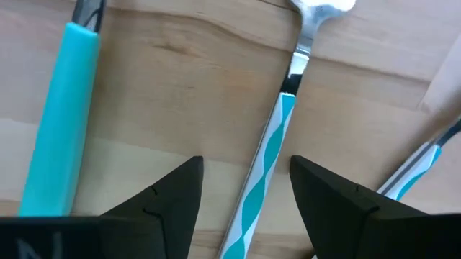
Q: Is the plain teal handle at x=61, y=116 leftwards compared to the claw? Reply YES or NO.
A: YES
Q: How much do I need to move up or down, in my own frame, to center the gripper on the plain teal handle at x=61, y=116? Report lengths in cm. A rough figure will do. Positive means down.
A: -3
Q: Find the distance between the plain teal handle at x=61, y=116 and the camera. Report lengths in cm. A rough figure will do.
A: 8
